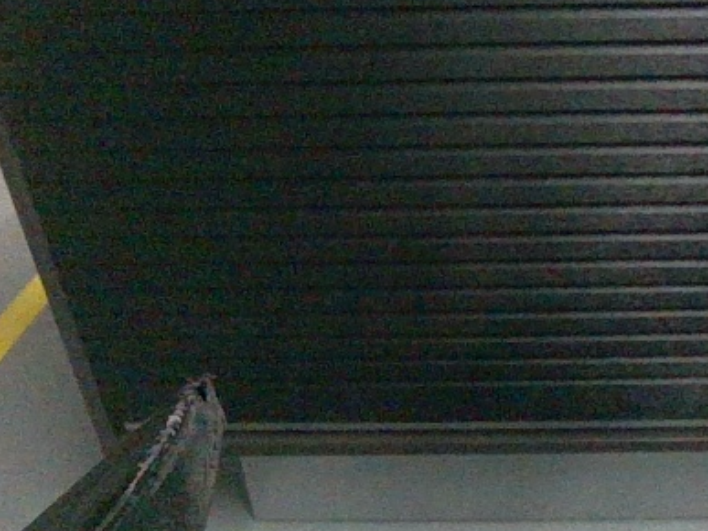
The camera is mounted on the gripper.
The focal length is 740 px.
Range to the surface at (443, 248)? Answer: approximately 52.2cm
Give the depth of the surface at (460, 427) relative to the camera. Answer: approximately 61.7cm
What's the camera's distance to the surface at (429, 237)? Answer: approximately 51.9cm
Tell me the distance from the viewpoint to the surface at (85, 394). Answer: approximately 64.9cm
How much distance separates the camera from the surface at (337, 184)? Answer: approximately 50.5cm
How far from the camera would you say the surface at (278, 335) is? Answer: approximately 58.1cm
